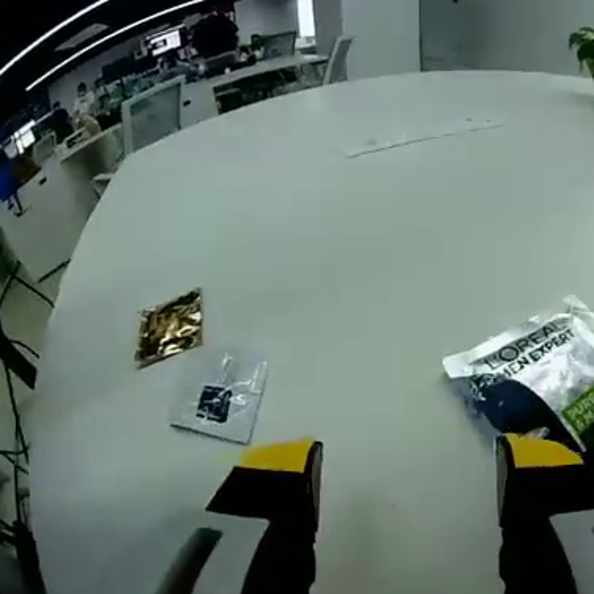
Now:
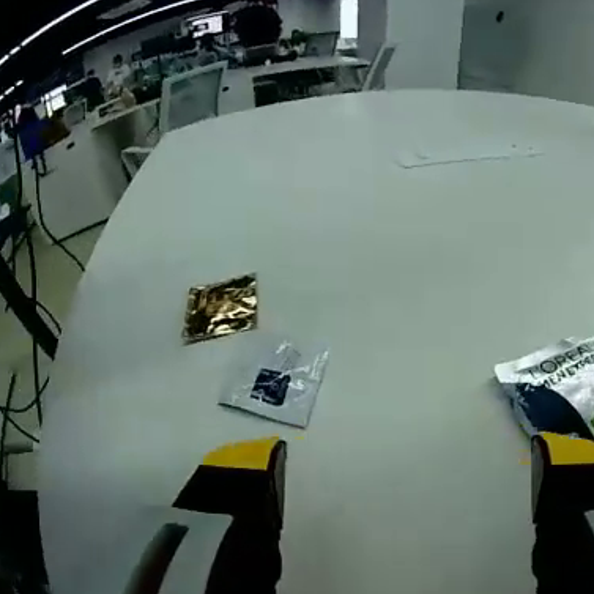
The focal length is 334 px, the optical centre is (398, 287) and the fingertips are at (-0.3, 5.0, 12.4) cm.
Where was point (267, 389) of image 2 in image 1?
[211, 407]
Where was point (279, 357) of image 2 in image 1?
[222, 372]
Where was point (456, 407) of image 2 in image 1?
[403, 409]
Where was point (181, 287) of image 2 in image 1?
[136, 311]
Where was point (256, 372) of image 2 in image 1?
[200, 390]
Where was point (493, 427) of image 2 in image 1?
[450, 427]
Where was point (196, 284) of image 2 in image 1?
[147, 306]
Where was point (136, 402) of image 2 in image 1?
[100, 429]
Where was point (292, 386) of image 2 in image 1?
[233, 402]
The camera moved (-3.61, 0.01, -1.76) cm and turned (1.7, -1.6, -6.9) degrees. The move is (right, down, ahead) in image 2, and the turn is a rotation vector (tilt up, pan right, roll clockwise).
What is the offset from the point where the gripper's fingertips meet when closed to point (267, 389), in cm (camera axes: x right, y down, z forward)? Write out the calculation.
Same point in image 1: (211, 407)
Lens distortion: too large to triangulate
Depth ≈ 19.4 cm
Right of the camera ≈ -8.4 cm
Down from the camera ≈ 6.5 cm
Offset = (right, down, depth) − fingertips = (-8.4, 6.5, 19.4) − (-0.3, 5.0, 12.4) = (-8.1, 1.5, 7.0) cm
Would the fingertips close on that exact spot? no
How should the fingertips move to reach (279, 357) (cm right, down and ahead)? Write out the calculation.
Same point in image 1: (222, 372)
Lens distortion: too large to triangulate
Depth ≈ 21.3 cm
Right of the camera ≈ -8.1 cm
Down from the camera ≈ 4.7 cm
Offset = (right, down, depth) − fingertips = (-8.1, 4.7, 21.3) − (-0.3, 5.0, 12.4) = (-7.8, -0.3, 8.9) cm
Would the fingertips close on that exact spot? no
